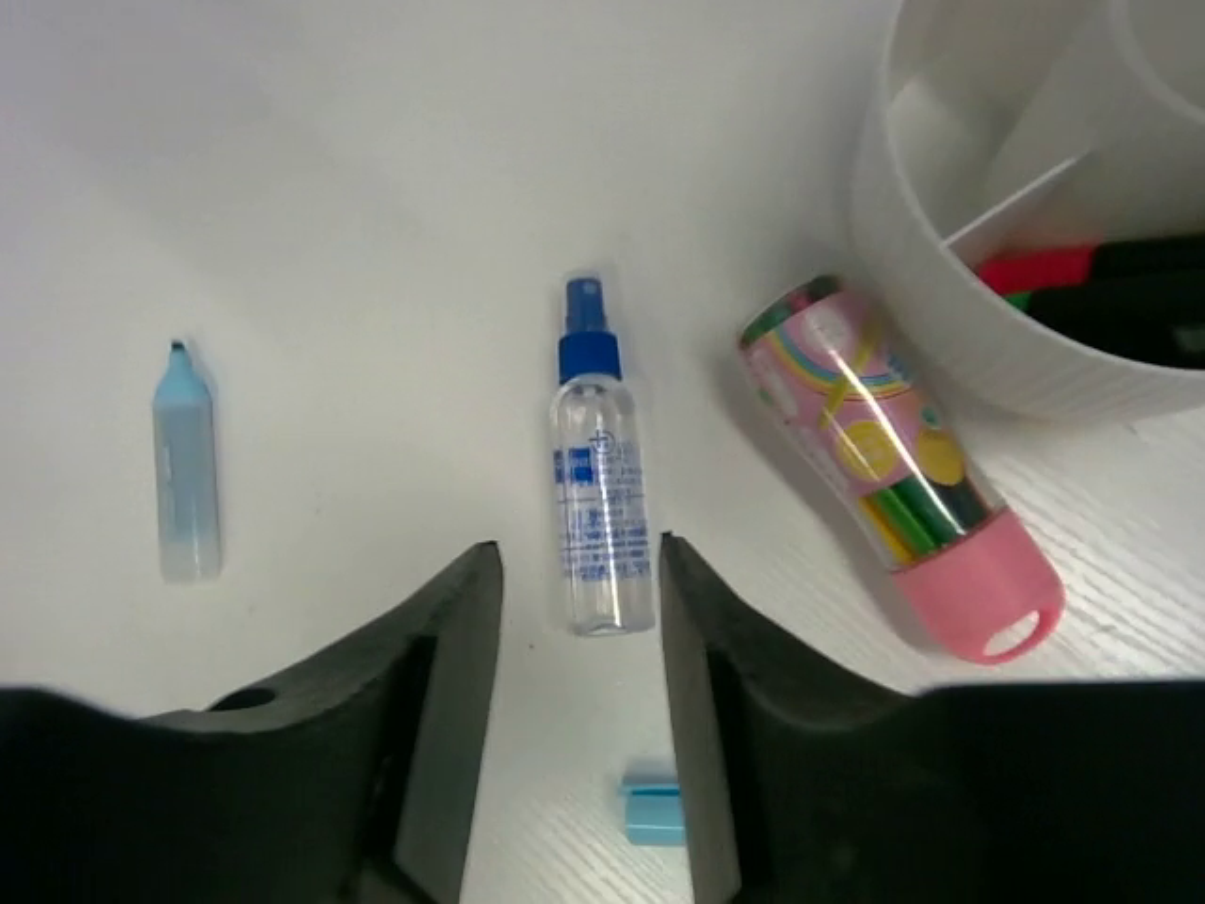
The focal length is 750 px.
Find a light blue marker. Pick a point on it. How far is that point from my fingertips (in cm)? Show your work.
Where the fingertips would meet: pixel (580, 553), depth ≈ 14.9 cm
Light blue marker: pixel (185, 471), depth ≈ 30.6 cm
Ahead = object depth - fingertip depth = 30.6 - 14.9 = 15.7 cm
Right of the fingertips ≈ -16.9 cm
Down from the fingertips ≈ -1.3 cm
Straight-line distance = √(ahead² + right² + down²) = √(15.7² + (-16.9)² + (-1.3)²) = 23.1 cm
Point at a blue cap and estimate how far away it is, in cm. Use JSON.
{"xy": [588, 349], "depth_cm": 26.3}
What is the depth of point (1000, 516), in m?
0.217
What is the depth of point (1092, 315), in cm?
18.0
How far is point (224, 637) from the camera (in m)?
0.302
